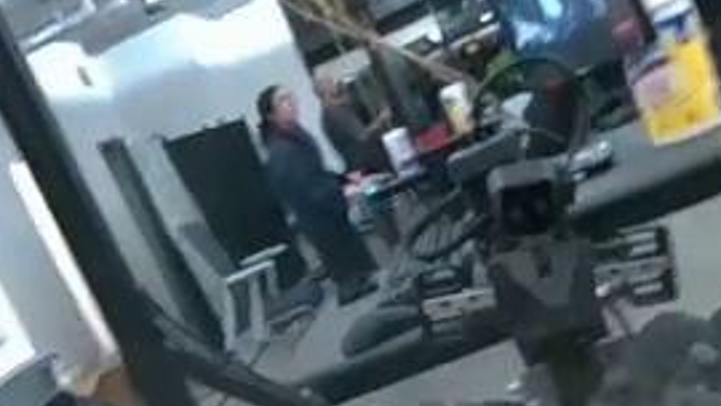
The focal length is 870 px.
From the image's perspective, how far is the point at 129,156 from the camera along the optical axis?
212.63 inches

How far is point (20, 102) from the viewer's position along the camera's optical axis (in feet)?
2.543

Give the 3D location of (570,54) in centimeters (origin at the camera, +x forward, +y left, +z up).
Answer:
(129.2, -30.6, 21.3)

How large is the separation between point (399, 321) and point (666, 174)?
0.401m

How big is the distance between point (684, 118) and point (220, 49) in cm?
432.0

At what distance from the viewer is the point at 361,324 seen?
1221mm

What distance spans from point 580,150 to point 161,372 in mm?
736

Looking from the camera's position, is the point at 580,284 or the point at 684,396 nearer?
the point at 684,396

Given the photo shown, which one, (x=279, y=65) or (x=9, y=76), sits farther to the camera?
(x=279, y=65)

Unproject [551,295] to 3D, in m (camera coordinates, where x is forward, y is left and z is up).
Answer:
(0.564, -0.125, -0.061)

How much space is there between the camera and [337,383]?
46.17 inches

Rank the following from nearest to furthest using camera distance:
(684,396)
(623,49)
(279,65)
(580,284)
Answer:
1. (684,396)
2. (580,284)
3. (623,49)
4. (279,65)

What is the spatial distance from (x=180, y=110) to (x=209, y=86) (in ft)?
0.751

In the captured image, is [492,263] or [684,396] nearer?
[684,396]

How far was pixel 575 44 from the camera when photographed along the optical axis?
4.136 ft

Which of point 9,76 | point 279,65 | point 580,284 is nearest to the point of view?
point 580,284

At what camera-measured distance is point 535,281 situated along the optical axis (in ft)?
1.882

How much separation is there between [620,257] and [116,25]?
499.8 centimetres

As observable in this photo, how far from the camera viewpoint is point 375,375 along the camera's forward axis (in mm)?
1167

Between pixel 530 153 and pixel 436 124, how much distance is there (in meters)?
3.826

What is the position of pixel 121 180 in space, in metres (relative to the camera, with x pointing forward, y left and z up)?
(5.376, 1.463, 0.128)

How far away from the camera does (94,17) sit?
5219 millimetres

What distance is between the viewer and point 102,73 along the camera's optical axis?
5272 millimetres
